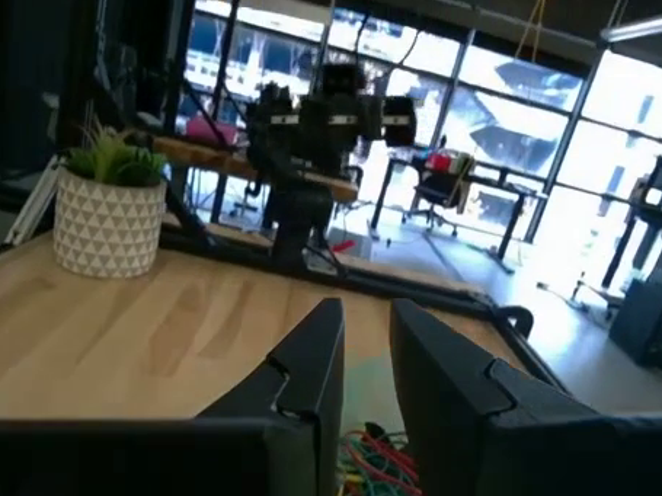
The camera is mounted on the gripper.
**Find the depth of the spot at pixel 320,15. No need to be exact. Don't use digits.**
four thousand two hundred fifty-eight millimetres

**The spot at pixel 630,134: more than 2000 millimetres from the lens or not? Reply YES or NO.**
YES

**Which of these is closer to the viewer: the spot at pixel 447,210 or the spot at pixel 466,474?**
the spot at pixel 466,474

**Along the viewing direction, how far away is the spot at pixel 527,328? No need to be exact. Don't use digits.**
seven hundred ninety-six millimetres

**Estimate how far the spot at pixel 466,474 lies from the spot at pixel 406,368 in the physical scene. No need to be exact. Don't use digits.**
twenty-seven millimetres

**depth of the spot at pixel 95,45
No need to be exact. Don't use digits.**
six hundred thirty-two millimetres

